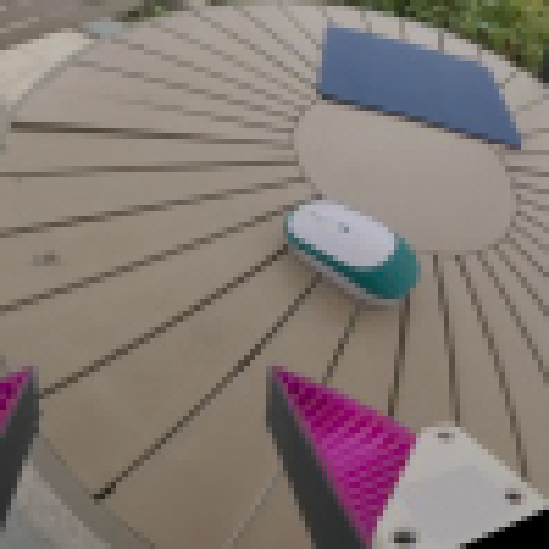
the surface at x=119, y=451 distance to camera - 0.245 m.
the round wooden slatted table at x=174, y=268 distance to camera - 0.330 m.
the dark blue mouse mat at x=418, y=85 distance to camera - 0.552 m.
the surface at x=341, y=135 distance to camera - 0.465 m.
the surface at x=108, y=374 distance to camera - 0.272 m.
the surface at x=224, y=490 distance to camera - 0.243 m.
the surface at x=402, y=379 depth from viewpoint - 0.304 m.
